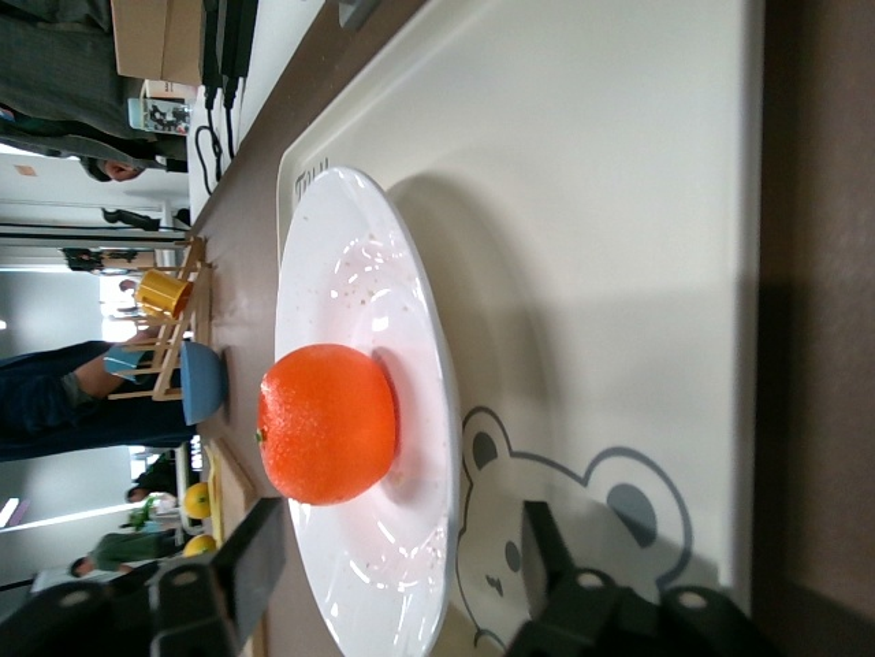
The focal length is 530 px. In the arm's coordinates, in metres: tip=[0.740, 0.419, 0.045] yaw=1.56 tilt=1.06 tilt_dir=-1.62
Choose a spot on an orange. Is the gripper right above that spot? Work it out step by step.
Orange: at (326, 407)
Spot straight below the gripper: (442, 514)
Gap right in the image ≈ -0.077 m
Gap up in the image ≈ 0.022 m
Image right, in the arm's axes = (cos(yaw), sin(yaw)) = (cos(1.56), sin(1.56)) = (0.011, 1.000)
Image up, in the arm's axes = (-sin(yaw), cos(yaw)) = (-1.000, 0.011)
Move = gap right × image right + gap up × image up = -0.077 × (0.011, 1.000) + 0.022 × (-1.000, 0.011) = (-0.023, -0.077) m
Goal = tip + move = (0.740, 0.419) + (-0.023, -0.077) = (0.717, 0.342) m
Length of the move = √((-0.023)² + (-0.077)²) = 0.080 m
Lined up (within 0.02 m)? 0.080 ≥ 0.02, so no
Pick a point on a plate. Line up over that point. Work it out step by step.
Plate: at (378, 550)
Spot straight below the gripper: (442, 514)
Gap right in the image ≈ -0.092 m
Gap up in the image ≈ -0.057 m
Image right, in the arm's axes = (cos(yaw), sin(yaw)) = (cos(1.56), sin(1.56)) = (0.011, 1.000)
Image up, in the arm's axes = (-sin(yaw), cos(yaw)) = (-1.000, 0.011)
Move = gap right × image right + gap up × image up = -0.092 × (0.011, 1.000) + (-0.057) × (-1.000, 0.011) = (0.056, -0.093) m
Goal = tip + move = (0.740, 0.419) + (0.056, -0.093) = (0.796, 0.326) m
Length of the move = √(0.056² + (-0.093)²) = 0.109 m
Lined up to begin with (within 0.02 m)? 0.109 ≥ 0.02, so no
